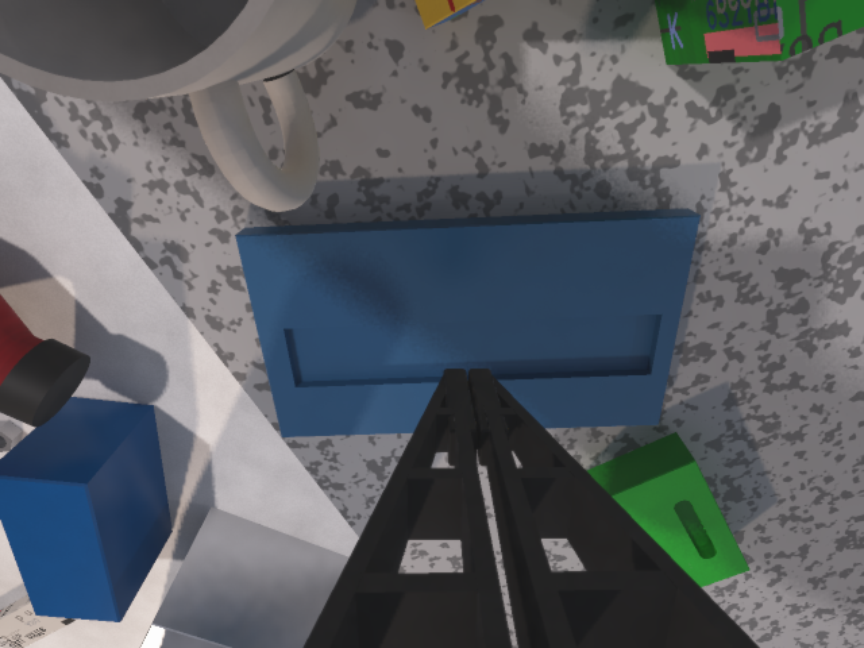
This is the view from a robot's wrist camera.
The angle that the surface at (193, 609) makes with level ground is 90 deg.
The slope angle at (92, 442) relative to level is 90 deg.
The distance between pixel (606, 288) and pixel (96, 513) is 0.211 meters.
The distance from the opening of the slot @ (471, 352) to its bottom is 0.005 meters.
